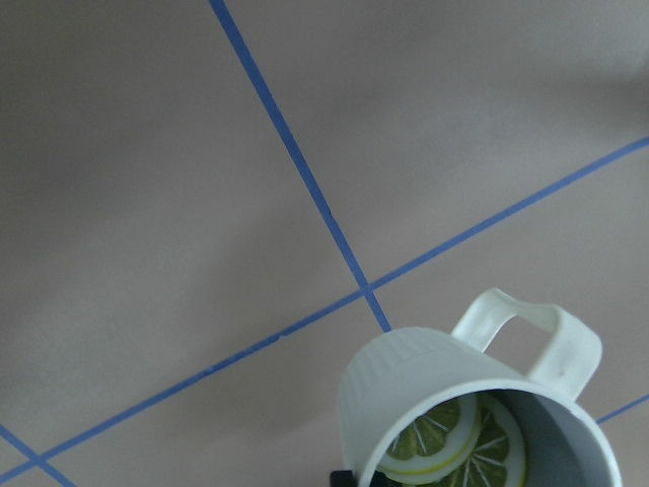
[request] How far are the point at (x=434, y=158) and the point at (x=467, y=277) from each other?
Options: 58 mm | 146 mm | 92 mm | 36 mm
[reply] 146 mm
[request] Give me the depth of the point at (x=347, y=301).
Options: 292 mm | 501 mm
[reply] 501 mm
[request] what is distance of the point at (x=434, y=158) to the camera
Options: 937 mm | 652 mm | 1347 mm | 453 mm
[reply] 453 mm
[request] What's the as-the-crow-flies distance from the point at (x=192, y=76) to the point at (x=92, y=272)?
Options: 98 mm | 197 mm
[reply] 197 mm
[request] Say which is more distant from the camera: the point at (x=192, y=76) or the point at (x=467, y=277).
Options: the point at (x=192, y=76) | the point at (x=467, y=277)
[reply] the point at (x=467, y=277)
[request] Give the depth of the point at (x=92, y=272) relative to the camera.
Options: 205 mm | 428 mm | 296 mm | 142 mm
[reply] 428 mm
